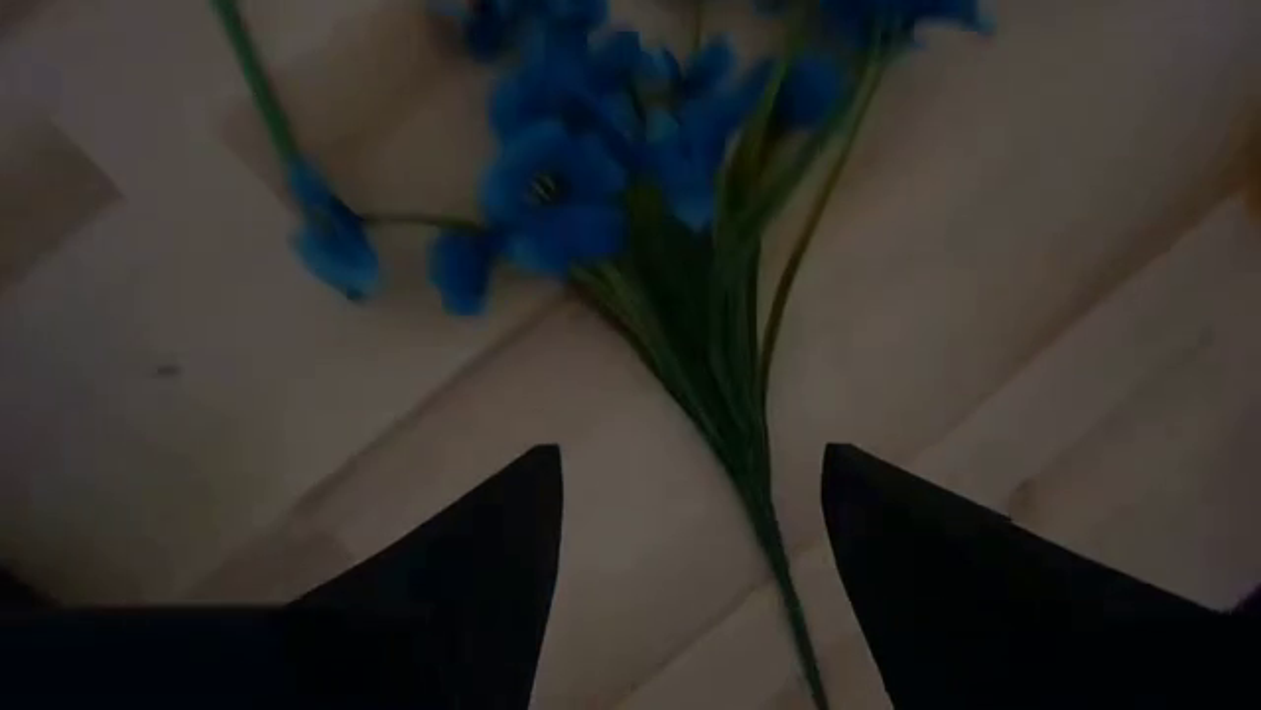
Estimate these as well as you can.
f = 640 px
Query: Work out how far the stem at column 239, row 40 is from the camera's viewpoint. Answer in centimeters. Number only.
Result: 16.6
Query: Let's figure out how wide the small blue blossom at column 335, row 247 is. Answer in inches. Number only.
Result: 0.7
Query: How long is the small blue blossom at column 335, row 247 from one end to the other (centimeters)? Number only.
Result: 4.0
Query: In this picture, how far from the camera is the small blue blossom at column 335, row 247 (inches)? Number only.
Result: 6.8
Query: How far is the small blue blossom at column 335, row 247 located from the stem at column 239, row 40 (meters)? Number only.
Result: 0.058
